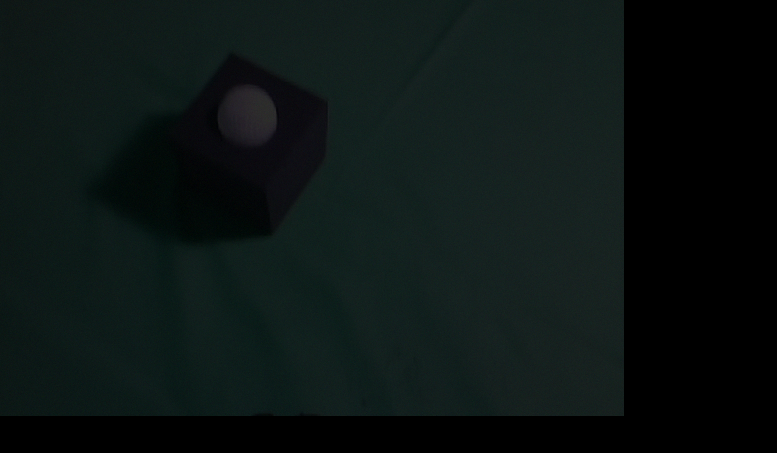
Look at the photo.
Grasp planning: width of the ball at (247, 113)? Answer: about 40 millimetres
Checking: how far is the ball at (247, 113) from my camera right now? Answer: about 417 millimetres
